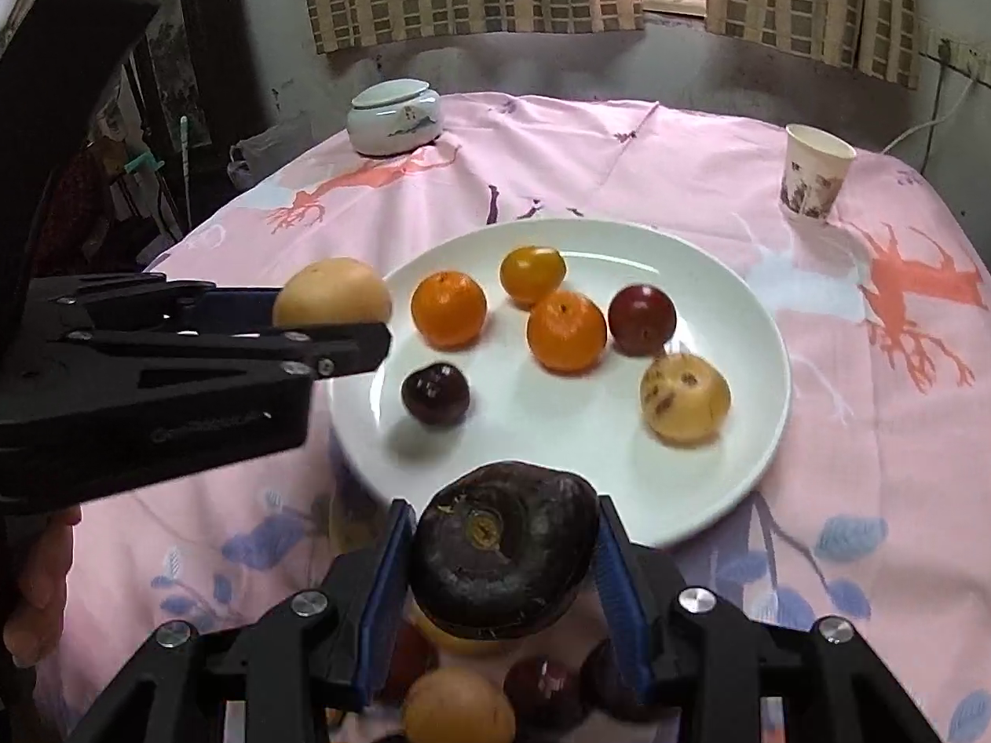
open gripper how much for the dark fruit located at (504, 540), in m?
0.043 m

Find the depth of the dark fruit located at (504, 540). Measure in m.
0.114 m

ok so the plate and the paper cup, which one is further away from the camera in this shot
The paper cup

